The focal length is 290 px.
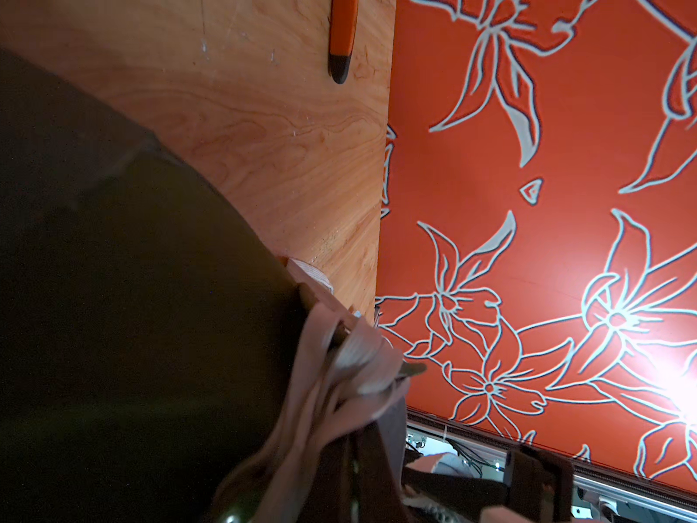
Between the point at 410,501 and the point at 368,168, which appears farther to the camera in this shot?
the point at 368,168

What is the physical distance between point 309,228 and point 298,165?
2.04 inches

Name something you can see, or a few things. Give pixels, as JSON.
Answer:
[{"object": "olive shoe", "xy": [90, 295]}]

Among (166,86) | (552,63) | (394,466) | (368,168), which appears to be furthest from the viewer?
(552,63)

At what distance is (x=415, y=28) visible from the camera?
46.8cm

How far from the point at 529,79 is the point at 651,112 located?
0.578ft

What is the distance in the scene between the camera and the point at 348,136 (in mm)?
296

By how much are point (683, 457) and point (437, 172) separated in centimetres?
74.5

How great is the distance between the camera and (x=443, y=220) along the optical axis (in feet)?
1.869

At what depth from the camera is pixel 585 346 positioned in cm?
57.3

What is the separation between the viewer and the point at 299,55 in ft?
0.601

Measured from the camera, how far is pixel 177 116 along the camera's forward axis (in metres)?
0.110

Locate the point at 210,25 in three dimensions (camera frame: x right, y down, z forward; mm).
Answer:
(-56, -90, 117)

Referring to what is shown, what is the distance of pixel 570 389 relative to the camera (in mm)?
616

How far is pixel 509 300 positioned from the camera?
0.587m

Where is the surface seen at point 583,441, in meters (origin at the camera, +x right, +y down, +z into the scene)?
(0.526, 0.376, 0.653)

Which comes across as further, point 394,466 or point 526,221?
point 526,221
